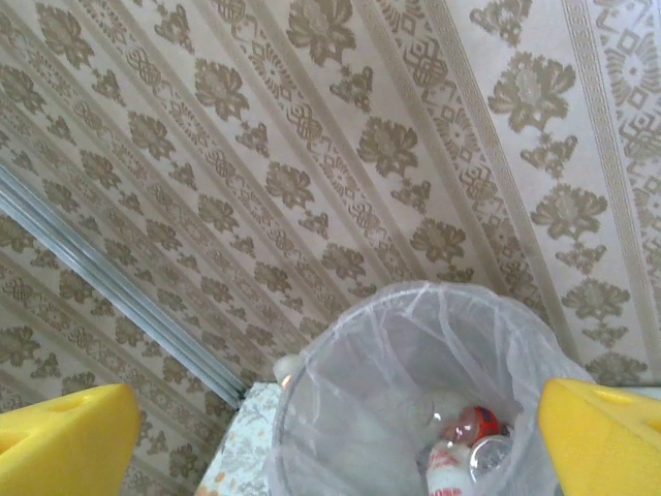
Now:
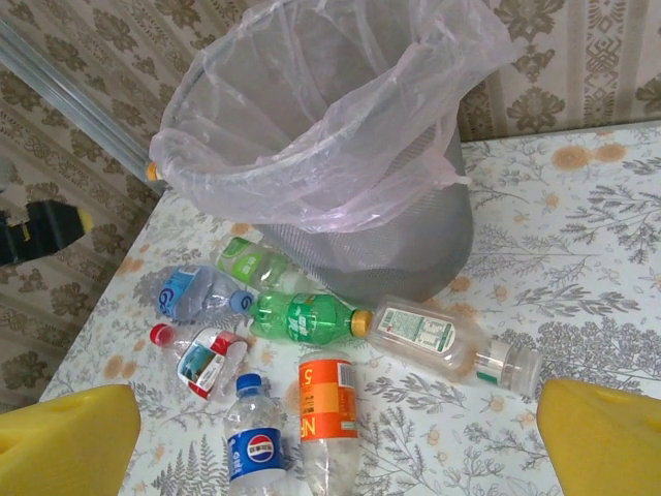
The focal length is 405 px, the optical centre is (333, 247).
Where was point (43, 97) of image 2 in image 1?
[146, 332]
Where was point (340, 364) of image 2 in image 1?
out of view
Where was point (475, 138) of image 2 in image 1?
hidden
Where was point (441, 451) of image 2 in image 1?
out of view
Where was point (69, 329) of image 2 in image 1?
out of view
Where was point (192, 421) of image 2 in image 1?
out of view
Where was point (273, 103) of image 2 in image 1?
[363, 386]
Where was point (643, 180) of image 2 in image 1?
out of view
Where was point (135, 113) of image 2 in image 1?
[221, 341]
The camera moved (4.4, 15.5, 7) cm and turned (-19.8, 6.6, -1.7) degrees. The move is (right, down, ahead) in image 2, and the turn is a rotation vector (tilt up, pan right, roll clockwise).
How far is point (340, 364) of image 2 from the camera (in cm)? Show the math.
Same point in image 1: out of view, so can't triangulate
Estimated depth ~ 41.3 cm
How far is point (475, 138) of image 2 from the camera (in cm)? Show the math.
Same point in image 1: hidden, so can't triangulate
Estimated depth ~ 59.4 cm
